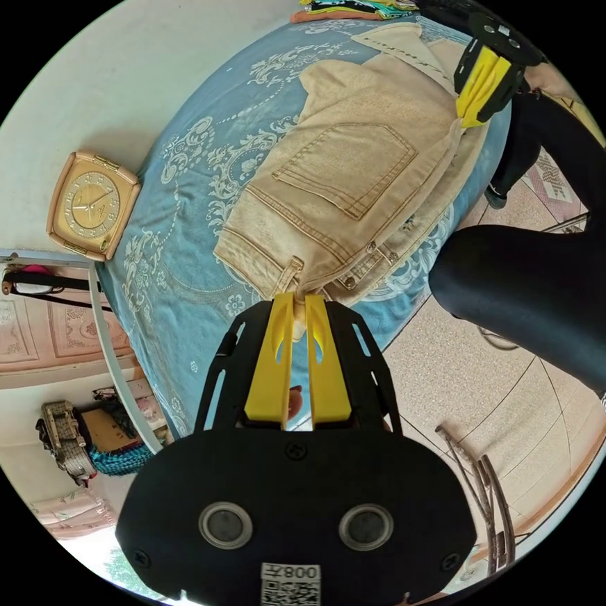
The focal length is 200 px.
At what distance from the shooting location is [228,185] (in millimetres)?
304

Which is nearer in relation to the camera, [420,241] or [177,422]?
[420,241]

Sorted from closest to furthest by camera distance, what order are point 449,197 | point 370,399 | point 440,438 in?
point 370,399 → point 449,197 → point 440,438

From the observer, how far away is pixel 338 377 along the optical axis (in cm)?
7.5

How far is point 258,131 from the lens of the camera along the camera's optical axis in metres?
0.285

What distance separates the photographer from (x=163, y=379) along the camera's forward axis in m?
0.376

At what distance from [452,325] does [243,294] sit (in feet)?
2.369

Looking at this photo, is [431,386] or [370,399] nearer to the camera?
[370,399]

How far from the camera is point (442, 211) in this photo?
0.169 metres

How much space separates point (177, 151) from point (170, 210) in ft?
0.675

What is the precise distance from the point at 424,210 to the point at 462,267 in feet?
0.242

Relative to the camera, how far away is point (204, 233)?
321mm

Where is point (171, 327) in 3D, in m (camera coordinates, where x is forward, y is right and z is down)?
(0.357, -0.278, 0.052)

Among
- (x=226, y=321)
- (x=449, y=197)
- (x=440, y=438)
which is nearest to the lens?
(x=449, y=197)

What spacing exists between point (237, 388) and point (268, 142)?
1.246ft

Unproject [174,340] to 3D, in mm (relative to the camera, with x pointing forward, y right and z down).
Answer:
(352, -267, 77)

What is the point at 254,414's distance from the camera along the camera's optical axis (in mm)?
61

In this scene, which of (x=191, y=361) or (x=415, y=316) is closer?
(x=191, y=361)

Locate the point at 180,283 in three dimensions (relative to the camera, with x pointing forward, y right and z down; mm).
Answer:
(345, -245, -40)

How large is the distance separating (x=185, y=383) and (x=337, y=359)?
0.391m

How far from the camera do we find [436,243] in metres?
0.187

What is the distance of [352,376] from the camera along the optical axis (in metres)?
0.074

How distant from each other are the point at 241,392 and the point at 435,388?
83.9cm
